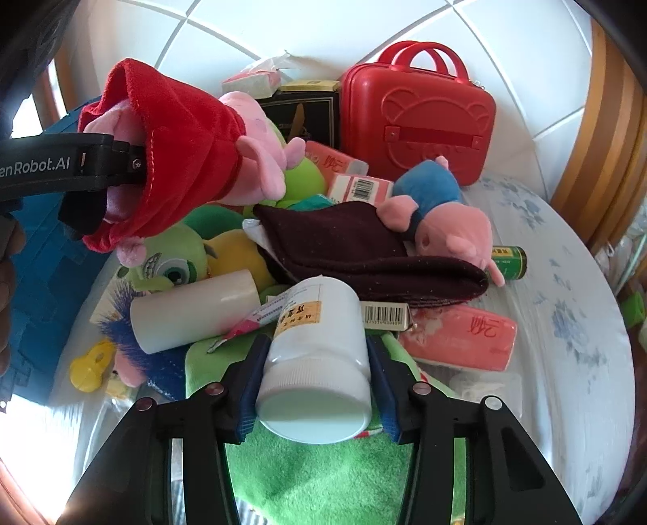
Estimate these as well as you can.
Which one is more distant from the lens: the white cylinder at [194, 311] or the surface at [362, 99]? If it isn't there, say "not visible".
surface at [362, 99]

how much further is the surface at [252, 470] than the surface at [122, 156] from the cam
I need it in cm.
2

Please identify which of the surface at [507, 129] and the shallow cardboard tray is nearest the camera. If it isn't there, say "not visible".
not visible

Point to the small green can, then give the depth in cm. If it isn't there, say "not visible".
[512, 263], 27 cm

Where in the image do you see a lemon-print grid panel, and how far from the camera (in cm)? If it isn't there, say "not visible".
not visible

In terms of depth, which comes first from the camera: the surface at [256, 322] or the surface at [362, 97]?
surface at [256, 322]

Give the pixel coordinates of a white plastic bottle. If it isn't there, say "not visible".
[320, 355]

